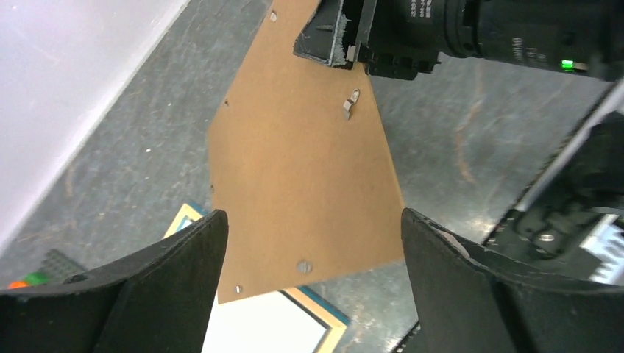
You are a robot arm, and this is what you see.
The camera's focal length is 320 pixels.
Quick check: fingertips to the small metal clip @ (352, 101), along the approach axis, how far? 4 in.
